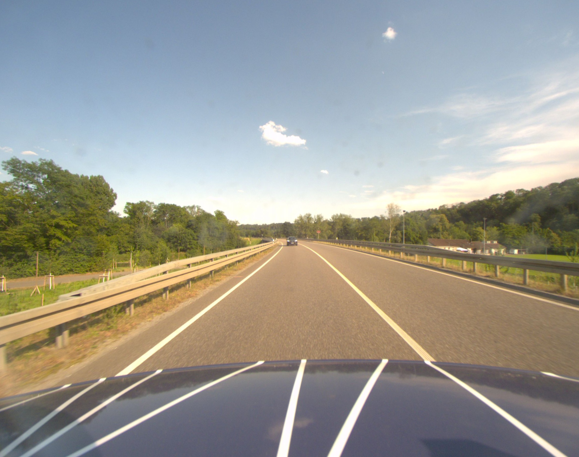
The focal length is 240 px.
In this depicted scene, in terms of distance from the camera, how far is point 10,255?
3786 cm

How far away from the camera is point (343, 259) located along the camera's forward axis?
50.9 ft

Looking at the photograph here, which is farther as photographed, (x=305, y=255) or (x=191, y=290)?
(x=305, y=255)

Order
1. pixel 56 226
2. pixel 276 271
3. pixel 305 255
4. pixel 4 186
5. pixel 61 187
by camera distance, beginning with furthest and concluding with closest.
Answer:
pixel 61 187 → pixel 56 226 → pixel 4 186 → pixel 305 255 → pixel 276 271

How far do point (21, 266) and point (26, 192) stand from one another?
1440cm

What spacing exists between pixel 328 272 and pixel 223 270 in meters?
5.29

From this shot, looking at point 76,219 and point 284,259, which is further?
point 76,219

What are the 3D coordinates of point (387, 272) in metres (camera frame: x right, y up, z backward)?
(4.17, -1.82, -9.71)

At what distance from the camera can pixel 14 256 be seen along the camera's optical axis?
38.7m

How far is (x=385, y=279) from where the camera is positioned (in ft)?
26.9

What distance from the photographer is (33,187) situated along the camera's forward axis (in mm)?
45460

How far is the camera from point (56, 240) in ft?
135

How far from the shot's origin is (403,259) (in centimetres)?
1406

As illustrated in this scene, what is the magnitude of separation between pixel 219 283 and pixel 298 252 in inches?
599

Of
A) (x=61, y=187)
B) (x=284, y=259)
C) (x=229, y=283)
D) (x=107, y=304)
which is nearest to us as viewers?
(x=107, y=304)

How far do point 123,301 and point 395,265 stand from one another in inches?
436

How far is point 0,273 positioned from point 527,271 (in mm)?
57697

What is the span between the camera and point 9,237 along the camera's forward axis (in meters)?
35.6

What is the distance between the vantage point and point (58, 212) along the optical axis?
1689 inches

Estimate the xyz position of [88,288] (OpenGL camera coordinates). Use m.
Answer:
(-21.10, -6.37, -26.71)

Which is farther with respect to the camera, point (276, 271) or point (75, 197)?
point (75, 197)

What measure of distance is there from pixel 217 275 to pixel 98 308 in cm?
713

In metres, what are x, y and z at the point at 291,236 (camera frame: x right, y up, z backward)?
(0.59, -1.57, -43.95)
